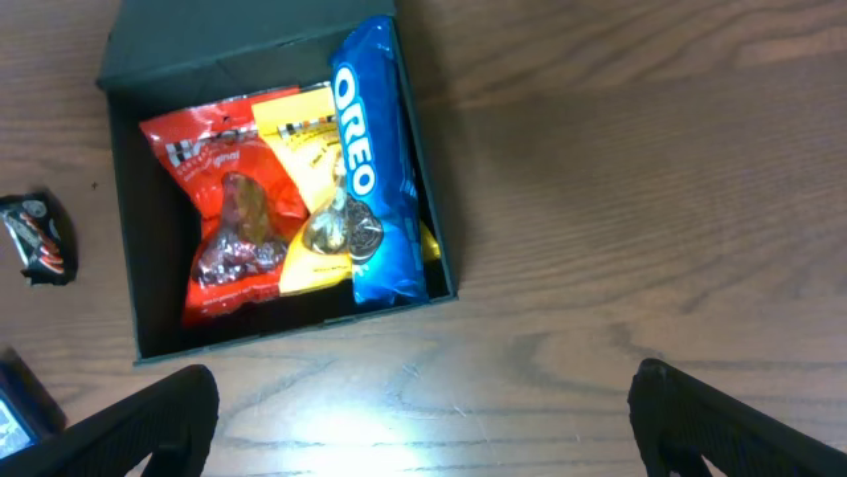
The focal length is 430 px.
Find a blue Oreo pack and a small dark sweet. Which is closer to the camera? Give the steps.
Blue Oreo pack: at (389, 278), depth ≈ 24.2 cm
Small dark sweet: at (33, 220), depth ≈ 33.4 cm
Compare the depths: 24.2 < 33.4
Answer: blue Oreo pack
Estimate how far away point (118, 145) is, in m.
0.276
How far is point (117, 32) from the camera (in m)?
0.293
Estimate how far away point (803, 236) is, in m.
0.307
